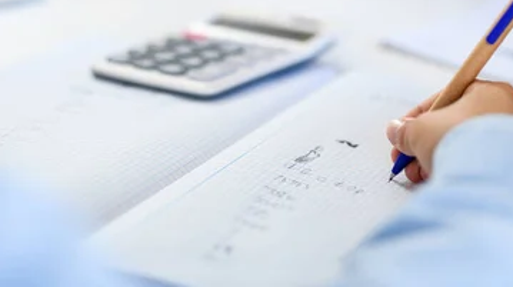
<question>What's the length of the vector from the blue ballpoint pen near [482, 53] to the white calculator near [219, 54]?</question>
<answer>About 24.0 centimetres</answer>
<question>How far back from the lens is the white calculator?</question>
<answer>About 103.8 centimetres</answer>
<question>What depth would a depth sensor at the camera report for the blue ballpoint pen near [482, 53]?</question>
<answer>About 86.1 centimetres</answer>
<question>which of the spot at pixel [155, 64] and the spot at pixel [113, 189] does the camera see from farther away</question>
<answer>The spot at pixel [155, 64]</answer>
